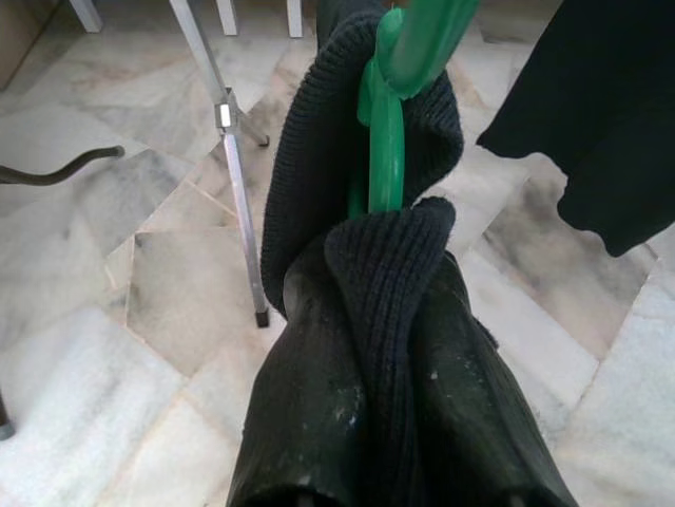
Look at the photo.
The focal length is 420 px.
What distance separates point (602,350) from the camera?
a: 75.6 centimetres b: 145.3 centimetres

a

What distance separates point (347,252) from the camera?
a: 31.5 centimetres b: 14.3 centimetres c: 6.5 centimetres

c

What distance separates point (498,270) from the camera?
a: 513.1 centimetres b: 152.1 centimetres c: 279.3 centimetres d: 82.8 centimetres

d

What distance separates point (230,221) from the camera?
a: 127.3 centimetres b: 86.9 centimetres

b

